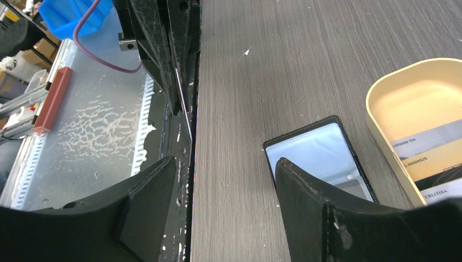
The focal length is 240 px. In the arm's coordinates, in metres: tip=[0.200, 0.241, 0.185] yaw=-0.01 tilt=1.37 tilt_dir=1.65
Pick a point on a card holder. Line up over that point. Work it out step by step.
Card holder: pixel (316, 147)
Going straight down, the gripper lands at: (281, 207)
Gap right in the image ≈ 0.053 m
Gap up in the image ≈ 0.067 m
Image right, in the arm's axes = (cos(yaw), sin(yaw)) = (cos(-0.01), sin(-0.01)) = (1.000, -0.010)
Image up, in the arm's axes = (-sin(yaw), cos(yaw)) = (0.010, 1.000)
Move = gap right × image right + gap up × image up = 0.053 × (1.000, -0.010) + 0.067 × (0.010, 1.000) = (0.054, 0.066) m
Target = tip + move = (0.200, 0.241) + (0.054, 0.066) = (0.254, 0.307) m
Distance to move = √(0.054² + 0.066²) = 0.085 m
Lined up before moving (within 0.02 m)? 0.085 ≥ 0.02, so no
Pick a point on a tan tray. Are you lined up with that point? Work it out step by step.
Tan tray: pixel (414, 96)
Going straight down, the gripper lands at: (281, 207)
Gap right in the image ≈ 0.170 m
Gap up in the image ≈ 0.109 m
Image right, in the arm's axes = (cos(yaw), sin(yaw)) = (cos(-0.01), sin(-0.01)) = (1.000, -0.010)
Image up, in the arm's axes = (-sin(yaw), cos(yaw)) = (0.010, 1.000)
Move = gap right × image right + gap up × image up = 0.170 × (1.000, -0.010) + 0.109 × (0.010, 1.000) = (0.171, 0.107) m
Target = tip + move = (0.200, 0.241) + (0.171, 0.107) = (0.371, 0.348) m
Distance to move = √(0.171² + 0.107²) = 0.202 m
Lined up (within 0.02 m)? 0.202 ≥ 0.02, so no
